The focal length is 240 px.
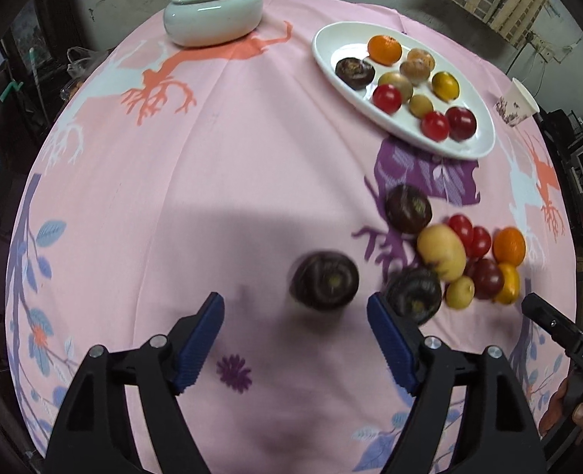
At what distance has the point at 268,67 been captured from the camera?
0.670 feet

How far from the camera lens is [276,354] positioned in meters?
0.145

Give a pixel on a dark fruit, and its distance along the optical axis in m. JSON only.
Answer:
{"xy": [324, 279], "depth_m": 0.143}

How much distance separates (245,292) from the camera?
15.3cm

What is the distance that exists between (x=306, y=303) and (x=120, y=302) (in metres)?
0.137

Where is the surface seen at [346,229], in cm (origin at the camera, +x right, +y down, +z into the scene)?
(4.1, -0.6, 17.3)

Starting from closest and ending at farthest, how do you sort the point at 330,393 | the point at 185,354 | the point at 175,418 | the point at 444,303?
the point at 175,418 < the point at 185,354 < the point at 330,393 < the point at 444,303

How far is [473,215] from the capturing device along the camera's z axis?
193 mm

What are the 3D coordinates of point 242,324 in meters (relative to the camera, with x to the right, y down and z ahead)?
(-0.032, 0.058, 0.147)

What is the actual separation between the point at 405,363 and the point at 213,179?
0.551 feet

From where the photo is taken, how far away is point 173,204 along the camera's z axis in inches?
6.31

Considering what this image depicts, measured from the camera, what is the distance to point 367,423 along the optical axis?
0.135 m

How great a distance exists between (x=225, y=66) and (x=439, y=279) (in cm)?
29.2

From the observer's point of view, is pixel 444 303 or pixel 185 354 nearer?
pixel 185 354

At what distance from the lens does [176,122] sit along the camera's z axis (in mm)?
178

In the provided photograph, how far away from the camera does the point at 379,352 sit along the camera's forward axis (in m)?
0.152

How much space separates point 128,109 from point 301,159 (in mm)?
194

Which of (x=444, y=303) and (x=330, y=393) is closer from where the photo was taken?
(x=330, y=393)
